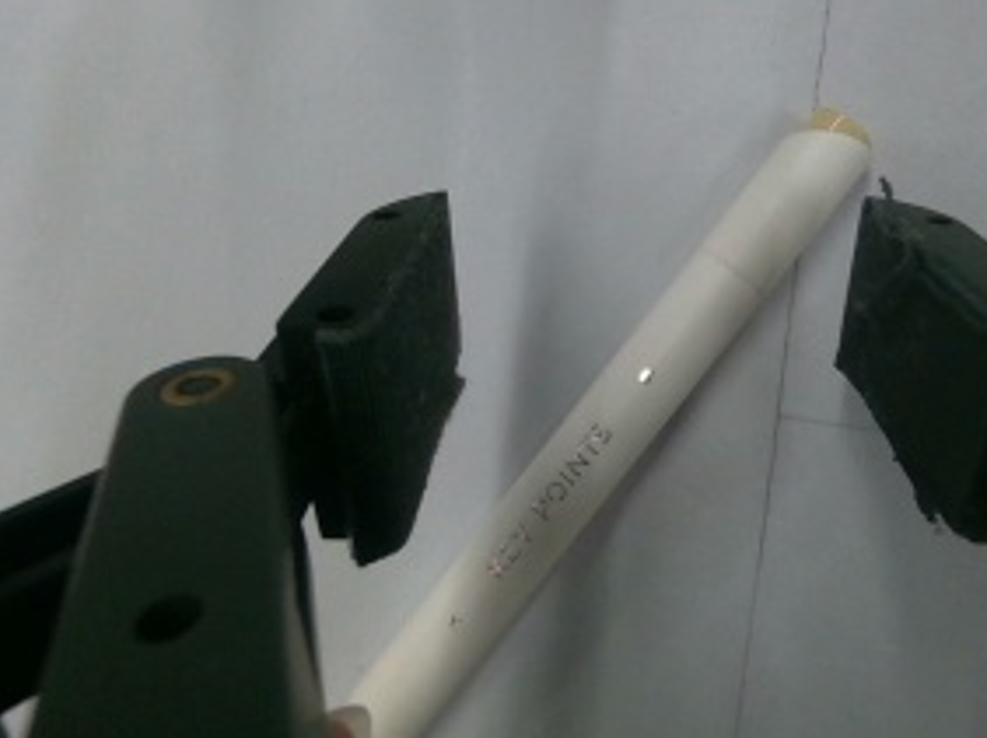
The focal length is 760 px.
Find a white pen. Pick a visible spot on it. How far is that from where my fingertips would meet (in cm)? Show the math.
Where the fingertips would meet: at (635, 292), depth: about 10.8 cm
White pen: at (649, 414), depth: about 11.3 cm
Forward = object depth - fingertip depth = 11.3 - 10.8 = 0.5 cm
Right of the fingertips: about 0.2 cm
Down from the fingertips: about 1.8 cm
Straight-line distance = sqrt(forward^2 + right^2 + down^2) = sqrt(0.5^2 + 0.2^2 + 1.8^2) = 1.9 cm
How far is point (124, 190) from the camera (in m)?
0.138
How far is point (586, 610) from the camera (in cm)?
12.3
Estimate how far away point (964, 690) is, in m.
0.115
